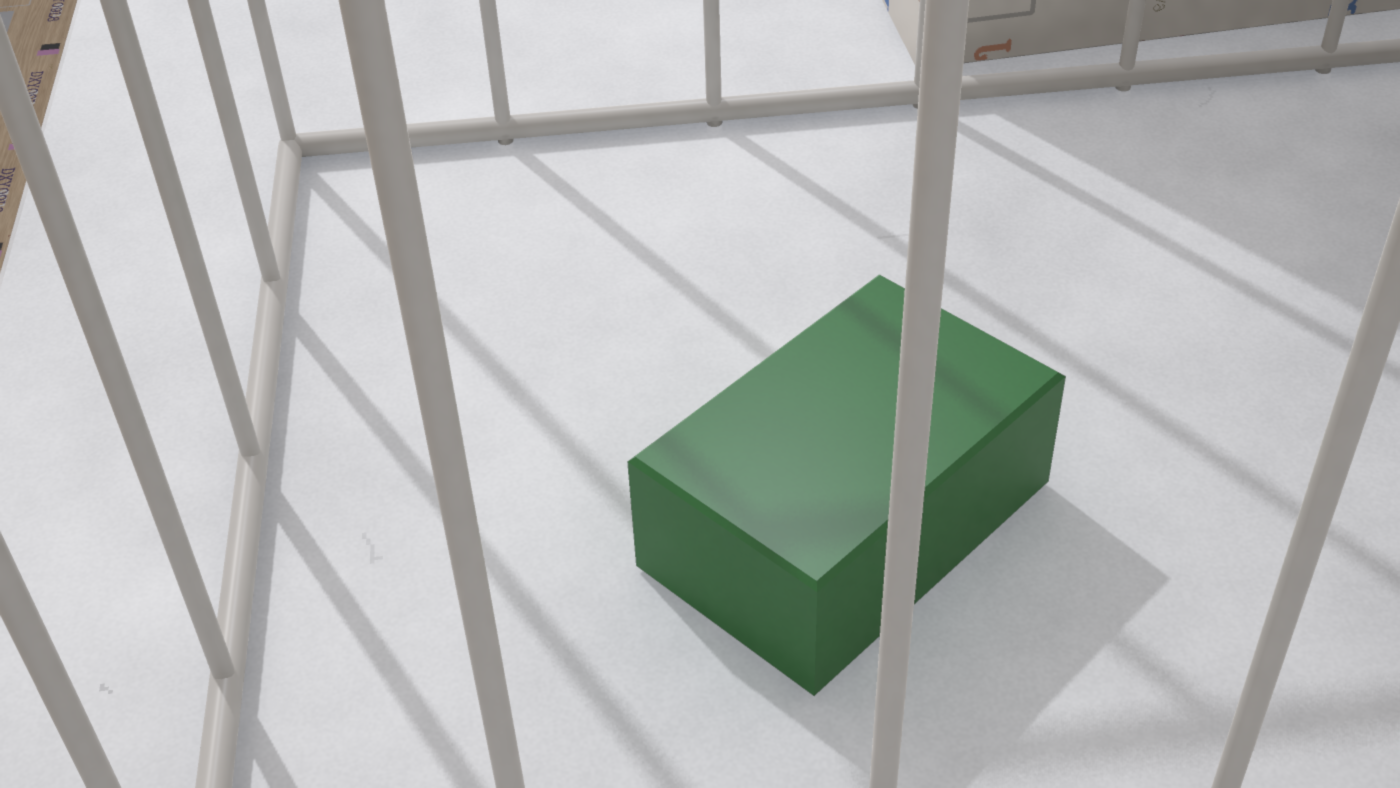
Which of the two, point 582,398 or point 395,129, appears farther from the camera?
point 582,398

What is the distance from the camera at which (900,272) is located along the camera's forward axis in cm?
32.6

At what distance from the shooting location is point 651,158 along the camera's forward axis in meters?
0.356

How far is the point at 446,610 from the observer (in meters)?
0.267

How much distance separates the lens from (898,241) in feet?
1.091

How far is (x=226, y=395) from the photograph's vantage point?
0.276 meters

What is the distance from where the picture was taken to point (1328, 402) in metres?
0.296

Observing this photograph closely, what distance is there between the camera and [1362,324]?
162 millimetres

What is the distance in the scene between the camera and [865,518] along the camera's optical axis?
0.244 meters

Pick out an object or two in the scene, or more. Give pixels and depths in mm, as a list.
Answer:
- block (816, 480): 250 mm

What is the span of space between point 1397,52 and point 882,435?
187 mm

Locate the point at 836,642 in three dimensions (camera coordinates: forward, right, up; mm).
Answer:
(249, 20, -37)

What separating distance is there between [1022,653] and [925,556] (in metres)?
0.021

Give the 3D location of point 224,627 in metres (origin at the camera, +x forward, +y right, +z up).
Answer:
(0.259, -0.073, -0.036)

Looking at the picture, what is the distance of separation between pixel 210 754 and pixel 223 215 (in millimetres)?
139

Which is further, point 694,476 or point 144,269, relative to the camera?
point 144,269

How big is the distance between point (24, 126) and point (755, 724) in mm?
132
